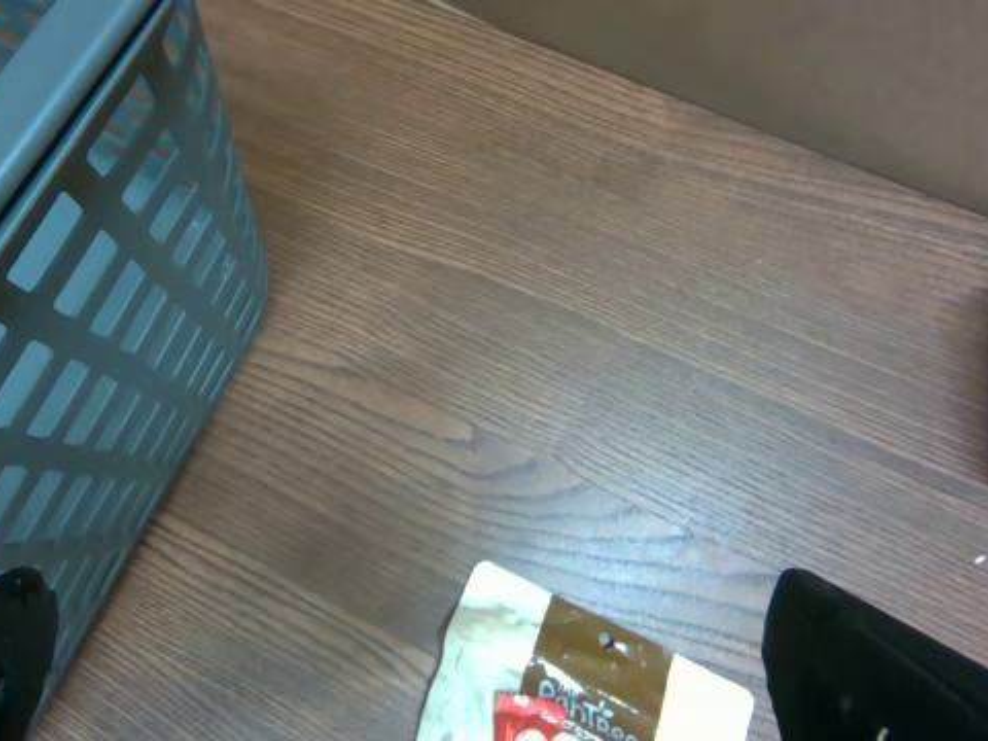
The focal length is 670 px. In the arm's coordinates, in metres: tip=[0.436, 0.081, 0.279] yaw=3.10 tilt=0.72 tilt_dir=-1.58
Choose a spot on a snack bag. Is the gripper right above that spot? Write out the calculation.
Snack bag: pixel (530, 647)
Where the gripper would land: (410, 569)
Gap right in the image ≈ 0.063 m
Gap up in the image ≈ -0.038 m
Image right, in the arm's axes = (cos(yaw), sin(yaw)) = (cos(3.10), sin(3.10)) = (-0.999, 0.042)
Image up, in the arm's axes = (-sin(yaw), cos(yaw)) = (-0.042, -0.999)
Move = gap right × image right + gap up × image up = 0.063 × (-0.999, 0.042) + (-0.038) × (-0.042, -0.999) = (-0.061, 0.041) m
Target = tip + move = (0.436, 0.081) + (-0.061, 0.041) = (0.375, 0.122) m
Distance to move = √((-0.061)² + 0.041²) = 0.073 m
Lined up (within 0.02 m)? 0.073 ≥ 0.02, so no
